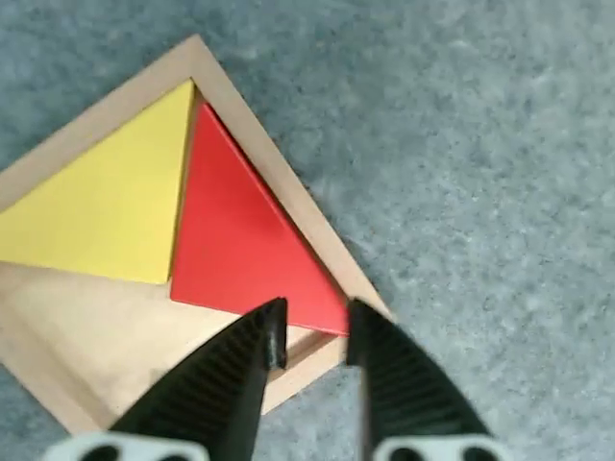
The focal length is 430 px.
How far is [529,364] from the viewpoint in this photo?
18.1 centimetres

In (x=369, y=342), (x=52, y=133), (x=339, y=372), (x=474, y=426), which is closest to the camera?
(x=474, y=426)

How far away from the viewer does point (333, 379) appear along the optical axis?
173mm

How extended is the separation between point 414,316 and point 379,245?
0.107ft

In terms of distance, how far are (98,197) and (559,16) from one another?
0.570ft

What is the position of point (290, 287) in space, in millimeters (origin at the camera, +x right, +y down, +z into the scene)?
(-10, 20, 154)

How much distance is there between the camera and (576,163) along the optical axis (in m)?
0.168

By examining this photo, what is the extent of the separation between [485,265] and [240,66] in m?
0.118

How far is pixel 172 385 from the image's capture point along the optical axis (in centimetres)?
8.7

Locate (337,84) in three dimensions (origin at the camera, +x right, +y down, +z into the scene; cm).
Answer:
(0.7, -5.2, 15.3)

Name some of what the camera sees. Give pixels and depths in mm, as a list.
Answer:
- red triangle (245, 250): 150 mm
- tray (261, 155): 145 mm
- yellow triangle (107, 202): 142 mm

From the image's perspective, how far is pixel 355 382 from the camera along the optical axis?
0.570ft

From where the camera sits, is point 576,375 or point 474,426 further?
point 576,375

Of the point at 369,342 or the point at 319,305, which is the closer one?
the point at 369,342

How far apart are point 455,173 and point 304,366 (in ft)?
0.302

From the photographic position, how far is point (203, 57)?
5.44 inches

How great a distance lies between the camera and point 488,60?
0.158m

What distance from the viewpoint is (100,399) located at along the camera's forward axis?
6.39 inches
